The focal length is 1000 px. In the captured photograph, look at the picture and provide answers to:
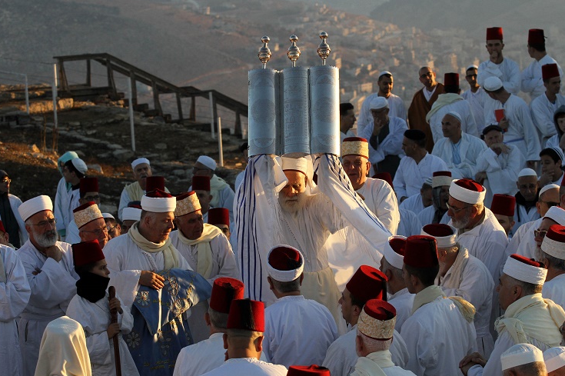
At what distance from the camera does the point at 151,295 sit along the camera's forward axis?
261 inches

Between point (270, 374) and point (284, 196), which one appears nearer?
point (270, 374)

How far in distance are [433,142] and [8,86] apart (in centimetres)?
1086

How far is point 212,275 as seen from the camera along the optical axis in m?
7.21

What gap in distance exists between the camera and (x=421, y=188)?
32.5ft

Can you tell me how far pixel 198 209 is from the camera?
23.8ft

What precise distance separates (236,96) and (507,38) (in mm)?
15167

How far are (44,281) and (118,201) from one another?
22.5 ft

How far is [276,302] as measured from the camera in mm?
5872

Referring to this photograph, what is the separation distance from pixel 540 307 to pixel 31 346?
141 inches

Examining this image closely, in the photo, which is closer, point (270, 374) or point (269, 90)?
point (270, 374)

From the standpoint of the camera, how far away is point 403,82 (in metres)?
45.4

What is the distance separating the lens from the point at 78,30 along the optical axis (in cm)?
4845

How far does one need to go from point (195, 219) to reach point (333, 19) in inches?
2005

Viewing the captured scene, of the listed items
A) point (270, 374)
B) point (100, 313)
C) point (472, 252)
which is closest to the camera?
point (270, 374)

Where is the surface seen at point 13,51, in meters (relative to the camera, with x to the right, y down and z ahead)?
(-12.73, -6.44, 47.09)

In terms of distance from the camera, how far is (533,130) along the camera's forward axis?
11895 millimetres

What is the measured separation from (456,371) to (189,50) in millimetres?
44831

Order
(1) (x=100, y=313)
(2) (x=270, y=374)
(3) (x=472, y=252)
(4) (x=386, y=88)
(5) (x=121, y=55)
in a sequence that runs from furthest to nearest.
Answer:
(5) (x=121, y=55)
(4) (x=386, y=88)
(3) (x=472, y=252)
(1) (x=100, y=313)
(2) (x=270, y=374)

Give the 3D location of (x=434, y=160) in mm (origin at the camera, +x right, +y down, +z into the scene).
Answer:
(1582, -288, 10350)

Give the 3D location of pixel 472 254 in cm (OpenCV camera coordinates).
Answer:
(143, 50, 751)

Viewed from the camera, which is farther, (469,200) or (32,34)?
(32,34)

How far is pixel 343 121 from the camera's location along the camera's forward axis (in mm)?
11905
